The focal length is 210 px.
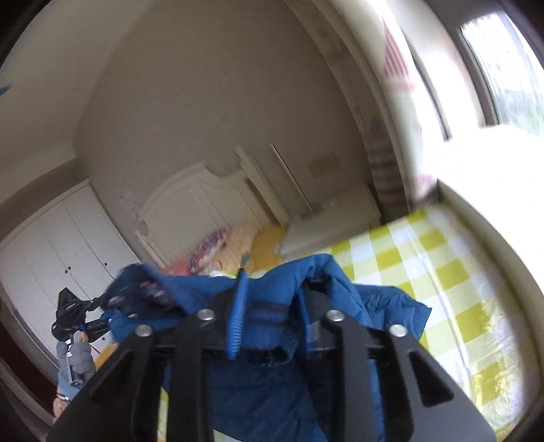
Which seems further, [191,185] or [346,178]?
[191,185]

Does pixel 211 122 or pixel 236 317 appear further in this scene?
pixel 211 122

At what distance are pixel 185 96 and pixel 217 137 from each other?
0.41 m

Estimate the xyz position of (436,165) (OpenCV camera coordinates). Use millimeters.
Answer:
(437, -165, 413)

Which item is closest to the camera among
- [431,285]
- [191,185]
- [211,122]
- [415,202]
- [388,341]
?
[388,341]

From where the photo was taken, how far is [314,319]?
0.08 metres

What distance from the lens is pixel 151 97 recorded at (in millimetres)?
1208

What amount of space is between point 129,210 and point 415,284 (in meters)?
2.35

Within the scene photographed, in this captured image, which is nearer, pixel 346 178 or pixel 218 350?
pixel 218 350

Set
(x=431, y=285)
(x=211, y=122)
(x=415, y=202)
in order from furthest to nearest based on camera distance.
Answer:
(x=211, y=122)
(x=415, y=202)
(x=431, y=285)

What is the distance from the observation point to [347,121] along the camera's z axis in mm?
1020

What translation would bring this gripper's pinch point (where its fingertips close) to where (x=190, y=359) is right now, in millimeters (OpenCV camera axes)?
(-27, 6, -74)

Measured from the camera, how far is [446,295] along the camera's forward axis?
253mm

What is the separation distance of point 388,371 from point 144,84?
193.3 cm

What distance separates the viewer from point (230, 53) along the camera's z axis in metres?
0.95

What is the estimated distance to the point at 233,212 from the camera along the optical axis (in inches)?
57.76

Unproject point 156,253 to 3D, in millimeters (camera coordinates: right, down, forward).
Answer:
(-1221, 272, 1997)

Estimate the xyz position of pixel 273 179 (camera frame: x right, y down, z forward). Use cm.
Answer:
(1.0, -30.3, 130.5)

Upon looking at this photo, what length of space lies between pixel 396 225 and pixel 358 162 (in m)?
0.77

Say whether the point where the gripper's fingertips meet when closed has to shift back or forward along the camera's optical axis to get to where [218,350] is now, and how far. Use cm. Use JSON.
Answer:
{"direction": "back", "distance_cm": 6.6}

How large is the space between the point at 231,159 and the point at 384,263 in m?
1.15

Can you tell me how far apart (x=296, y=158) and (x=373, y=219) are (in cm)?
60.1

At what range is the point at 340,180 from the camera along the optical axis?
120.7 centimetres

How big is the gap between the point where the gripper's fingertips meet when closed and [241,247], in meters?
1.15

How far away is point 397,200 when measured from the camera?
80.8 centimetres

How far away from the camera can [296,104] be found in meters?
1.05

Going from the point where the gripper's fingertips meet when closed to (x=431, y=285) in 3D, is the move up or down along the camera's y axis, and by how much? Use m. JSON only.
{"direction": "down", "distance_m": 0.068}
